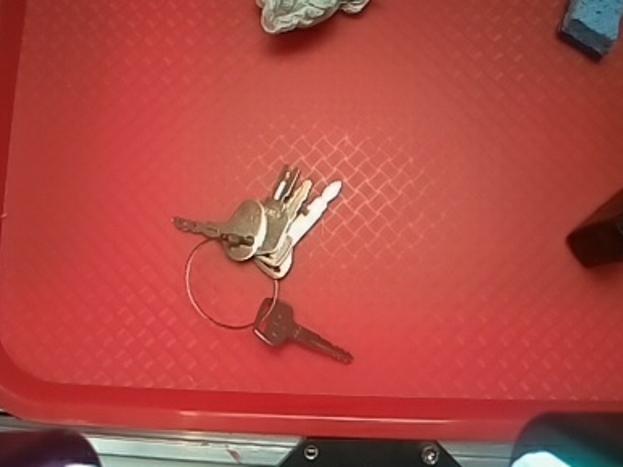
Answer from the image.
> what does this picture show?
a bunch of keys on a metal ring lies on a red textured tray, with a few other objects near the edges.
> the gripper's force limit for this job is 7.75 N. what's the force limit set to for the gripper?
it's set to 7.75 N.
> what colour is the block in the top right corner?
it's blue.
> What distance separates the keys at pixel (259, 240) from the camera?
0.284 m
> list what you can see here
keys, key ring, red tray, crumpled pale thing, blue block, dark object
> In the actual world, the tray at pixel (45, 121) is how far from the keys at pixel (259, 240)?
0.142 m
